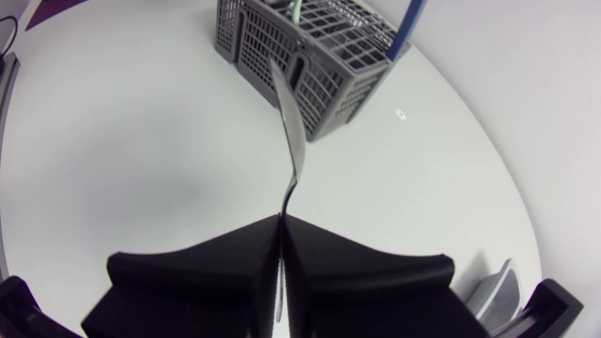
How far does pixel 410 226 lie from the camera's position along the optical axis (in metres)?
0.286

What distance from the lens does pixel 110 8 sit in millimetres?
309

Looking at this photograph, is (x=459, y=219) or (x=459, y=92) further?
(x=459, y=92)

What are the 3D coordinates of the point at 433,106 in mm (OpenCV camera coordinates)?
(264, -119, 423)

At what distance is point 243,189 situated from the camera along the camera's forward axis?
24.6 cm

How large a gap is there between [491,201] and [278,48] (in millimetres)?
456

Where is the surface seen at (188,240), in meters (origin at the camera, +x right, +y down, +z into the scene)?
(-0.104, 0.069, 0.207)

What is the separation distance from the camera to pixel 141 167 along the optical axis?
0.723ft

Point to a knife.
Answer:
(289, 135)

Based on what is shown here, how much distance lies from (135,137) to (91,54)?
0.211 metres

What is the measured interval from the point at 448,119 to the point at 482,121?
0.166 m

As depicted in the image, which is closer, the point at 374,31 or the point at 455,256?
the point at 374,31

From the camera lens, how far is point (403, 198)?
30.1 centimetres

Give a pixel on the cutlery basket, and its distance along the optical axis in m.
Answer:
(316, 32), 0.212 m

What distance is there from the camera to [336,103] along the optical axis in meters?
0.228

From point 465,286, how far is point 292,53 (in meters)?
0.386

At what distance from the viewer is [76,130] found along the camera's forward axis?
0.206 meters

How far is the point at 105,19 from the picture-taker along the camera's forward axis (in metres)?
0.292

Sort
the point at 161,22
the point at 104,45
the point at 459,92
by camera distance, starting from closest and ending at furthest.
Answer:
the point at 104,45, the point at 161,22, the point at 459,92
